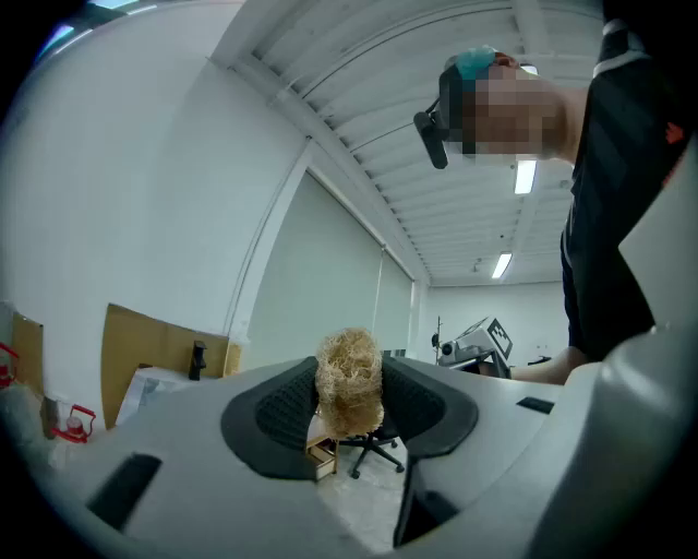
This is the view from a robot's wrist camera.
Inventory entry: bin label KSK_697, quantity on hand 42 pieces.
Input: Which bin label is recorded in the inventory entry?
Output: The recorded bin label is KSK_697.
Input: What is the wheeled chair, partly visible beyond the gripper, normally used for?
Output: It is normally used for sitting on, often at a desk.
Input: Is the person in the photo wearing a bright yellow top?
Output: No, it's mostly black.
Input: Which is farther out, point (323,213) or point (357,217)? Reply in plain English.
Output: I think point (357,217).
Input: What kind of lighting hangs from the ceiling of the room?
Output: Bright white strip lights.
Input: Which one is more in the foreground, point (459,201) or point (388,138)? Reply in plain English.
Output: That's point (388,138).
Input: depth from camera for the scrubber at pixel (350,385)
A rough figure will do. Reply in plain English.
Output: The scrubber at pixel (350,385) sits about 0.1 metres away.
